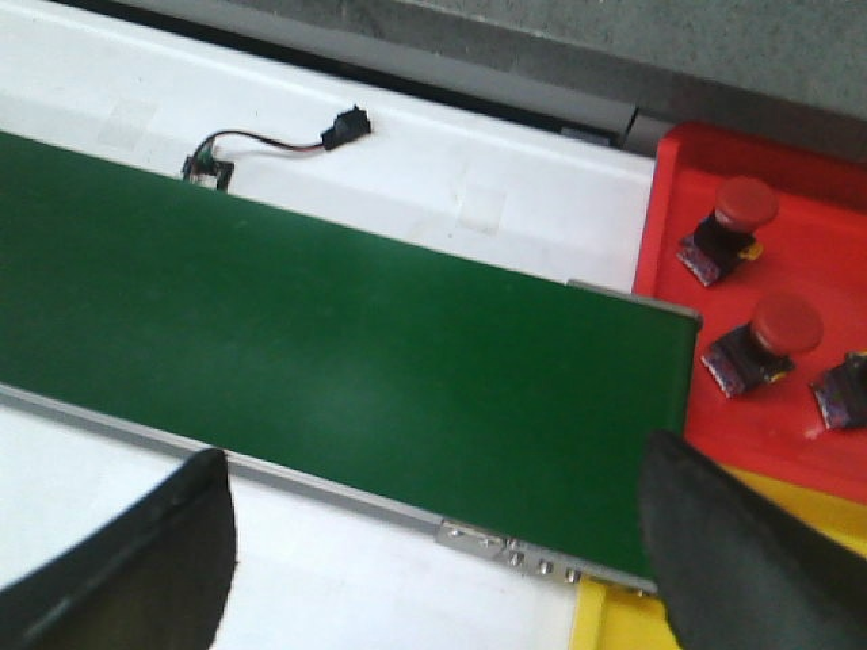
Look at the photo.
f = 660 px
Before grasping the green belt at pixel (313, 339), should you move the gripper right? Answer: no
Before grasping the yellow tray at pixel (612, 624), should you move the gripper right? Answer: yes
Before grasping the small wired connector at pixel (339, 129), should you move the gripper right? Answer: no
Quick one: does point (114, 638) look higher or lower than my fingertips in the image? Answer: In the image, point (114, 638) appears lower than the fingertips.
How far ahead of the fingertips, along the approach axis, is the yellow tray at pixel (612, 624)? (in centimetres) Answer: Something like 18.4 cm.
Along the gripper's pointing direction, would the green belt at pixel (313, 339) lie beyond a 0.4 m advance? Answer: no
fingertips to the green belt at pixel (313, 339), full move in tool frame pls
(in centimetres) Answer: It's 6.6 cm left, 7.2 cm down and 23.8 cm forward.
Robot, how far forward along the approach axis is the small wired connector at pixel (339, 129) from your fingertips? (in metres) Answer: 0.422 m more.
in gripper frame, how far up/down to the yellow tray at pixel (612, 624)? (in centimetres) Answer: Go 22.0 cm down.
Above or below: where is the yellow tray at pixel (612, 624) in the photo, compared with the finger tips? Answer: The yellow tray at pixel (612, 624) appears below the finger tips in the photo.
